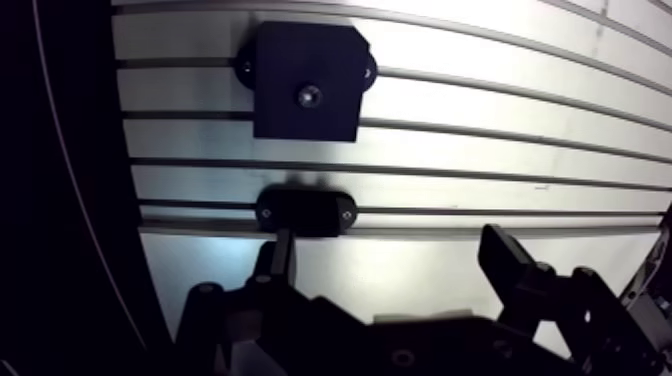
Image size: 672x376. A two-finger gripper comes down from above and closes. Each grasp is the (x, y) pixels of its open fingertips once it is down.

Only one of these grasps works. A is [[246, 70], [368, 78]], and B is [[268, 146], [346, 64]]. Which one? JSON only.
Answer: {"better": "A", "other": "finger_hits_object"}

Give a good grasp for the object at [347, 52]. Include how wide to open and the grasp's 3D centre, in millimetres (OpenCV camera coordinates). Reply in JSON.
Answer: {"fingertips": [[246, 76], [367, 83]], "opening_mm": 90, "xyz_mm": [-10, -83, 274]}

